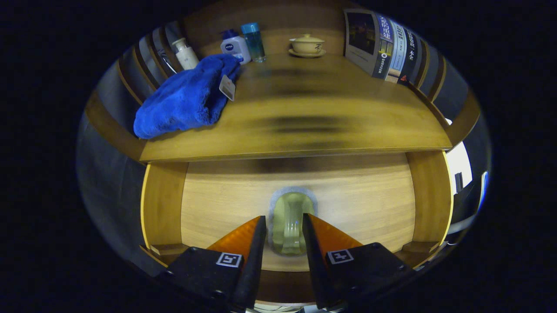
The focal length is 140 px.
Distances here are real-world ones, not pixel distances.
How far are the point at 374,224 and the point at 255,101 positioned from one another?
0.309m

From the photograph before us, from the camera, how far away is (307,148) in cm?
13.3

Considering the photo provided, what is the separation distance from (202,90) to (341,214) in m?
0.296

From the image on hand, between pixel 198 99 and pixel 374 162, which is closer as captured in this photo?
pixel 198 99

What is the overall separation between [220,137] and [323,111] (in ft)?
0.416

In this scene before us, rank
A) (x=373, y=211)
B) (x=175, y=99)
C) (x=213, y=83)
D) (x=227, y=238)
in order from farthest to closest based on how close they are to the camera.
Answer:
(x=373, y=211) > (x=213, y=83) > (x=175, y=99) > (x=227, y=238)

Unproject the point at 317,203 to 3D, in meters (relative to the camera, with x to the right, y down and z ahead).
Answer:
(0.059, 0.088, 0.218)

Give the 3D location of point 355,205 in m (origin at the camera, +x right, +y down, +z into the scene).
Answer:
(0.127, 0.096, 0.208)

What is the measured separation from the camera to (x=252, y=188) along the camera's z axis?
0.249 m

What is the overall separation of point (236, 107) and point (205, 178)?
7.63 inches

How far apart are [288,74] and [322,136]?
16.3 centimetres

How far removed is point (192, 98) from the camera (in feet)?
0.416

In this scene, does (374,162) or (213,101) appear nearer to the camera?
(213,101)

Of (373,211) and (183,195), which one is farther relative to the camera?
(183,195)

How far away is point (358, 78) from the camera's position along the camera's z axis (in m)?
0.193

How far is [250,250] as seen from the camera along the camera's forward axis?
0.249 feet

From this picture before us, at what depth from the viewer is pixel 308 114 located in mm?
154

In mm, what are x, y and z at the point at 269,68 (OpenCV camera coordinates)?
(-27, -212, 232)

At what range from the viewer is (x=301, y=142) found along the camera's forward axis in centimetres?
13.7

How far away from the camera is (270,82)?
0.200m

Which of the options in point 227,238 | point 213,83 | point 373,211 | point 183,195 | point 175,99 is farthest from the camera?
point 183,195

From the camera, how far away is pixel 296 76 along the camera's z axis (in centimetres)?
20.3

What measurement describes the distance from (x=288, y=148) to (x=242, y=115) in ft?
0.269
